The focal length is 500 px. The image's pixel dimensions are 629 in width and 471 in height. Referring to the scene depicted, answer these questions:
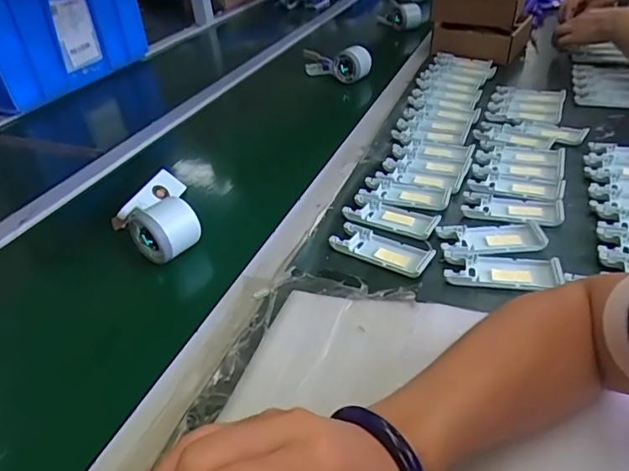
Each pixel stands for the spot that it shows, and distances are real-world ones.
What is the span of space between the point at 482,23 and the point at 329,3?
2.533ft

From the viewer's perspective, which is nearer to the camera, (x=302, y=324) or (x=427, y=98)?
(x=302, y=324)

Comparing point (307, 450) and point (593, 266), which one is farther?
point (593, 266)

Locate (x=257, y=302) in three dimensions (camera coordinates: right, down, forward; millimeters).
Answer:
(-53, 62, 461)

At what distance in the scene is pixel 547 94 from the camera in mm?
769

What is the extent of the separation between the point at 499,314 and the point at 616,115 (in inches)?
21.50

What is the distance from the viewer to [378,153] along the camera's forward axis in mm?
689

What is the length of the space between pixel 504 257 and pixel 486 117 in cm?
31.6

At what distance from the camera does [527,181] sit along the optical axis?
1.958ft

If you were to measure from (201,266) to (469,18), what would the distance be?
742 millimetres

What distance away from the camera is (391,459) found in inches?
9.20

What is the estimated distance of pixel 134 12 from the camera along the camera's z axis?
1.122 metres

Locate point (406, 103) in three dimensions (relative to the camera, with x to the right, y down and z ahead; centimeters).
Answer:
(14.7, -21.2, 79.8)

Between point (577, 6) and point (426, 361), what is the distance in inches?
36.22

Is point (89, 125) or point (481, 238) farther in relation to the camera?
point (89, 125)

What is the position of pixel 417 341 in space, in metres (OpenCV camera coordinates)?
(0.083, 0.085, 0.400)

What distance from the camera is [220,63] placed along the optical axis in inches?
62.45

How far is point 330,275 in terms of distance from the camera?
0.495 metres

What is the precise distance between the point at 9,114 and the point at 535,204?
934 millimetres

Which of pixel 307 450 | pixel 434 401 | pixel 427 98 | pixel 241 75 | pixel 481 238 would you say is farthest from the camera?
pixel 241 75

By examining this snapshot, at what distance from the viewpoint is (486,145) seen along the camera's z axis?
665 mm

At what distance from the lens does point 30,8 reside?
3.004ft

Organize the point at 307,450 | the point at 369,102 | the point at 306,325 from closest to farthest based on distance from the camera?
1. the point at 307,450
2. the point at 306,325
3. the point at 369,102
